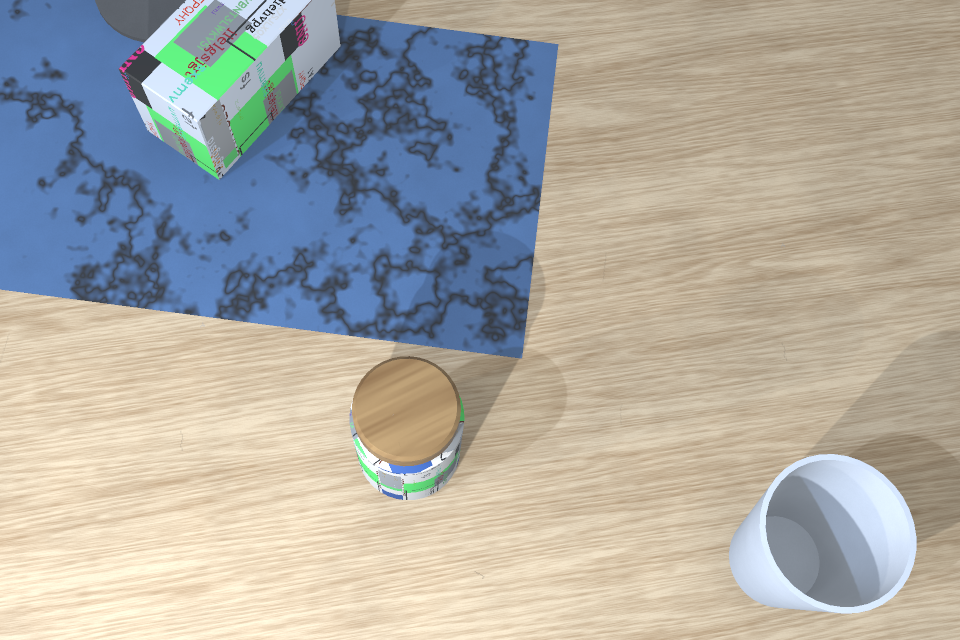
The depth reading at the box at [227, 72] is 64 cm.
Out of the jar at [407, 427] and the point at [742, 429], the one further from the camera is the point at [742, 429].
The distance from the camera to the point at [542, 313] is 68 cm.
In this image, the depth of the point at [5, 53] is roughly 72 cm.
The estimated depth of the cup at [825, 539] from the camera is 62 cm.
